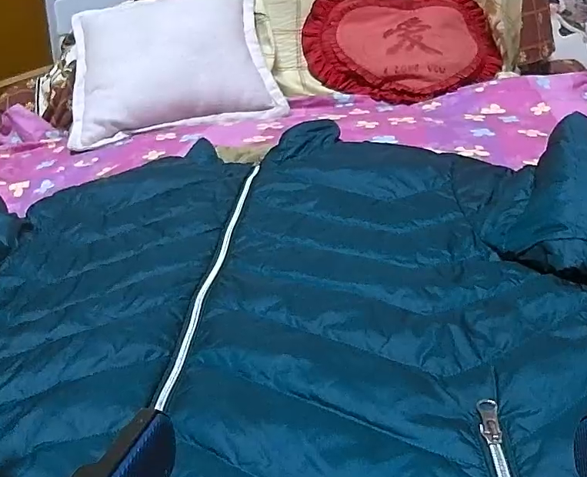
Input: the depth at the spot at pixel (68, 422)? Roughly is fine.
Output: roughly 0.23 m
Input: the depth at the spot at pixel (558, 281)? Roughly is fine.
Output: roughly 0.28 m
Input: the depth at the spot at pixel (512, 227)? Roughly is fine.
Output: roughly 0.33 m
Input: the depth at the spot at pixel (140, 282)? Roughly is fine.
Output: roughly 0.35 m
